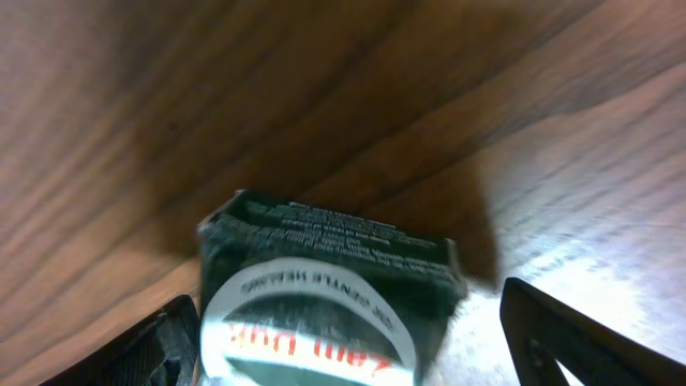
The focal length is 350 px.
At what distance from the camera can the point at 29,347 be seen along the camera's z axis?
0.458ft

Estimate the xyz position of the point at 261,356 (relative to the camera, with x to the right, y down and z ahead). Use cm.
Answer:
(-1.8, 3.7, 7.8)

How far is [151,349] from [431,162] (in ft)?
0.251

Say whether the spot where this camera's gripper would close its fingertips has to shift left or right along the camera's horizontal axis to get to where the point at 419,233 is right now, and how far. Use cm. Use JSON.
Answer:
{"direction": "right", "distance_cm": 2.3}

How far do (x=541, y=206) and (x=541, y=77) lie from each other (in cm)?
3.3

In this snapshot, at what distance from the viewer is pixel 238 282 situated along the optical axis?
0.262 feet

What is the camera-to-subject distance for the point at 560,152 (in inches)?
3.44

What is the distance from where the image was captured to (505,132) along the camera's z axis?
8.8cm

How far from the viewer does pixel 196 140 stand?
3.99 inches

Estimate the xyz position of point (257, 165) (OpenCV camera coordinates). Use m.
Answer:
(-0.024, -0.007, 0.101)

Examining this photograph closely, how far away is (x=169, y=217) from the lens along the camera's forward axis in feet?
0.363

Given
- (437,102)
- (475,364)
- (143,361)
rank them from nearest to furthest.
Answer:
(143,361)
(437,102)
(475,364)

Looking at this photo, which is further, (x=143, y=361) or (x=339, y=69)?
(x=339, y=69)

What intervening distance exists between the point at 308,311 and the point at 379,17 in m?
0.071

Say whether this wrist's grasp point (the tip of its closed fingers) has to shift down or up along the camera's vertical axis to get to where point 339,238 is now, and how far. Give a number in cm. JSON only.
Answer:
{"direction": "up", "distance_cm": 2.3}

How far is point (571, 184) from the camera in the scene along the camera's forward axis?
8.9 cm

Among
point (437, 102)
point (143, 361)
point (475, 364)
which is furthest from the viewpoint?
point (475, 364)

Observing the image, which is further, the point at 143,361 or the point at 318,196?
the point at 318,196

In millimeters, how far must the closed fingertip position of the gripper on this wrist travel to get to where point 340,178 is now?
39

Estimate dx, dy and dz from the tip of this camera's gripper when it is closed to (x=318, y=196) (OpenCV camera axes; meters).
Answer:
(-0.006, -0.033, 0.006)

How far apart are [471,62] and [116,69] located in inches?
3.81

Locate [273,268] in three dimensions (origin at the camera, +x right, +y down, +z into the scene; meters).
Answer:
(-0.015, 0.018, 0.080)

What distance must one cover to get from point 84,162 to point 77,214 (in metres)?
0.020

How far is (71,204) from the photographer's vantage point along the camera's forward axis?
0.115 meters

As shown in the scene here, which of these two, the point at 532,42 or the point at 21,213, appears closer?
the point at 532,42

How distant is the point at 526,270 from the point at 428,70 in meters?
0.063

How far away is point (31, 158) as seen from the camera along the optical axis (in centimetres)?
11.2
